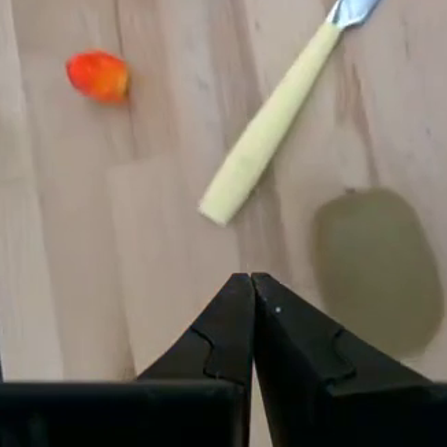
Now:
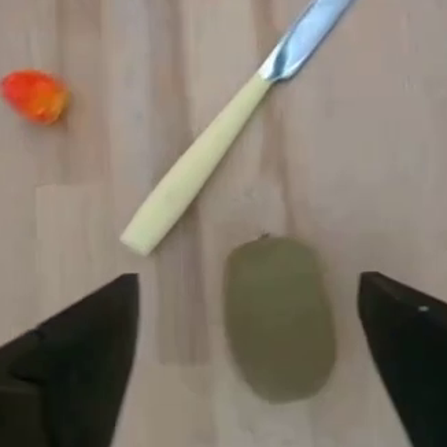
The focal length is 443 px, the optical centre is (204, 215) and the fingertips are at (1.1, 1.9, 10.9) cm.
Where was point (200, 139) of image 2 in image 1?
[271, 98]
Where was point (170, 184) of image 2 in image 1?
[244, 148]
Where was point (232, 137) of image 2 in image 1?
[304, 93]
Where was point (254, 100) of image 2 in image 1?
[325, 51]
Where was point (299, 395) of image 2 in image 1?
[410, 351]
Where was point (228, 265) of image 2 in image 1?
[313, 226]
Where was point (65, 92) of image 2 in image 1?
[126, 69]
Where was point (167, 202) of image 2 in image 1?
[243, 167]
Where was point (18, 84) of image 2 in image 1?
[82, 65]
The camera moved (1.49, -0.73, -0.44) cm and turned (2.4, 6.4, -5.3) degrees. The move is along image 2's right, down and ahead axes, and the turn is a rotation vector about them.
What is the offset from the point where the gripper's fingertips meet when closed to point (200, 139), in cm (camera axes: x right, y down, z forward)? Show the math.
Match in image 1: (271, 98)
Lens distortion: small
With the camera's turn undone = (271, 98) rotated by (-2.4, -6.4, 5.3) degrees = (230, 123)
Disparity in x = 230 − 200 = 30 px
Pixels from centre = 230 − 204 = 26 px
Depth = (focal length × move right − pixels from centre × move ahead) / disparity = (443 × 1.49 − 26 × (-0.44)) / 30 = (660.07 − (-11.44)) / 30 = 671.51 / 30 = 22.4 cm
Right of the camera = (x − centre x) × depth / focal length = (200 − 204) × 22.4 / 443 = -0.2 cm
Down from the camera = (y − centre y) × depth / focal length = (139 − 215) × 22.4 / 443 = -3.8 cm
Offset = (right, down, depth) − fingertips = (-0.2, -3.8, 22.4) − (1.1, 1.9, 10.9) = (-1.3, -5.7, 11.5) cm
Is that point where the fingertips would close? no
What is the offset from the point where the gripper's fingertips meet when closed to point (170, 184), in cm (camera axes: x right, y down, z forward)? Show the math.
Match in image 1: (244, 148)
Lens distortion: small
With the camera's turn undone = (244, 148) rotated by (-2.4, -6.4, 5.3) degrees = (199, 169)
Disparity in x = 199 − 170 = 29 px
Pixels from centre = 199 − 204 = -5 px
Depth = (focal length × move right − pixels from centre × move ahead) / disparity = (443 × 1.49 − (-5) × (-0.44)) / 29 = (660.07 − 2.2) / 29 = 657.87 / 29 = 22.7 cm
Right of the camera = (x − centre x) × depth / focal length = (170 − 204) × 22.7 / 443 = -1.7 cm
Down from the camera = (y − centre y) × depth / focal length = (184 − 215) × 22.7 / 443 = -1.6 cm
Offset = (right, down, depth) − fingertips = (-1.7, -1.6, 22.7) − (1.1, 1.9, 10.9) = (-2.8, -3.5, 11.8) cm
Is that point where the fingertips would close? no
